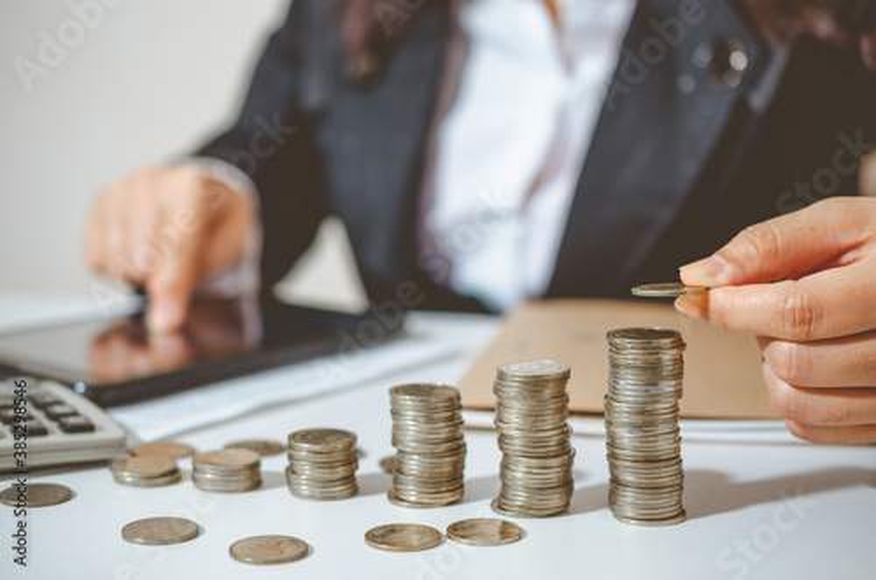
* **the coin lying flat at (x=268, y=551) camera distance (centimetres):** 38
* **the coin held in fingers at (x=666, y=290) camera distance (centimetres):** 40
* **the cardboard folder camera distance (centimetres):** 53
